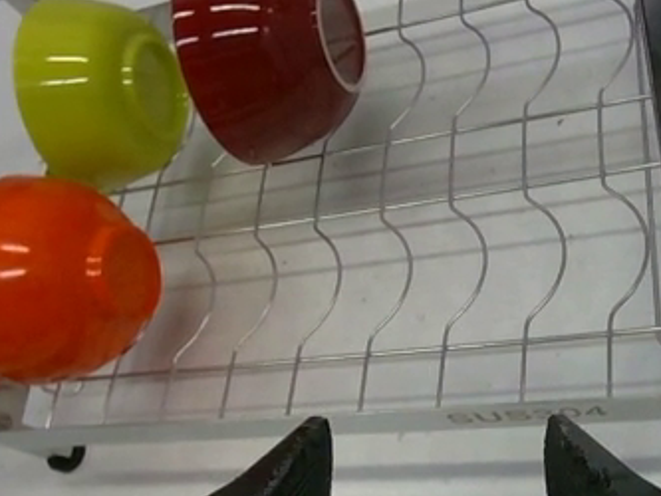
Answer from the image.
Input: camera distance: the point at 22,375 less than the point at 513,2? Format: JSON
Output: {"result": true}
Input: From where this photo was taken, how far away is the point at 588,443, in mm? Format: JSON
Output: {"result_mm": 120}
Input: What distance is the point at 364,280 from the camera at, in mm? Format: JSON
Output: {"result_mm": 450}
Input: The point at 225,258 — depth, in mm? Format: JSON
Output: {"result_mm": 508}
Input: How far do you reckon the point at 556,24 is from the point at 225,258, in mm? Format: JSON
Output: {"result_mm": 250}
